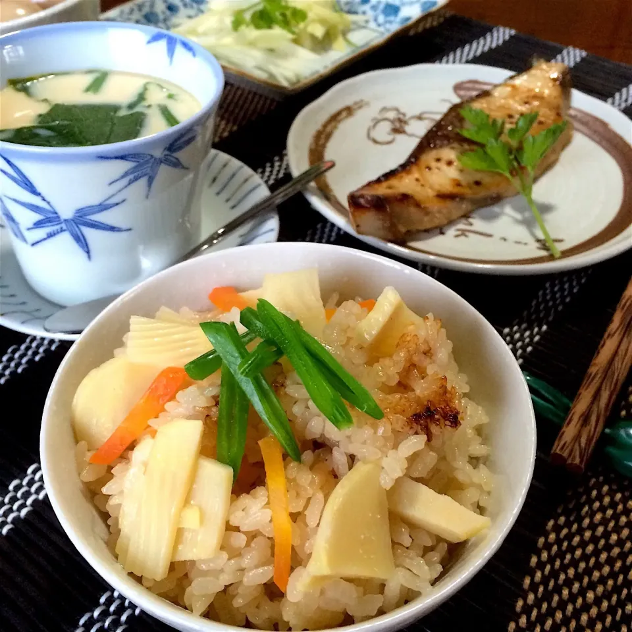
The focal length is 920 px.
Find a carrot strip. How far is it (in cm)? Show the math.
Pixel: (278, 509)
Edges: (270, 436), (285, 590)
Size in pixels = √((285 − 270)² + (590 − 436)²) = 155 px
True size ≈ 3.5 cm
Depth = focal length × true size ÷ size in pixels = 920 × 3.5 ÷ 155 = 20.8 cm
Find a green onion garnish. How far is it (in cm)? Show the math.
Pixel: (324, 364)
Edges: (246, 307), (383, 413)
Size in pixels = √((383 − 246)² + (413 − 307)²) = 173 px
True size ≈ 4.1 cm
Depth = focal length × true size ÷ size in pixels = 920 × 4.1 ÷ 173 = 21.8 cm
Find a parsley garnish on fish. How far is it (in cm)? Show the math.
Pixel: (510, 153)
Edges: (469, 106), (559, 255)
Size in pixels = √((559 − 469)² + (255 − 106)²) = 174 px
True size ≈ 6.4 cm
Depth = focal length × true size ÷ size in pixels = 920 × 6.4 ÷ 174 = 33.8 cm
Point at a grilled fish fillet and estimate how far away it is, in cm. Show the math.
Pixel: (443, 170)
Edges: (362, 234), (569, 78)
Size in pixels = √((569 − 362)² + (234 − 78)²) = 259 px
True size ≈ 9.8 cm
Depth = focal length × true size ÷ size in pixels = 920 × 9.8 ÷ 259 = 34.8 cm
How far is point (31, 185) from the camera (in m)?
0.255
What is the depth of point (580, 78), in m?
0.434
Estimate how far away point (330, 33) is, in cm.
43.3
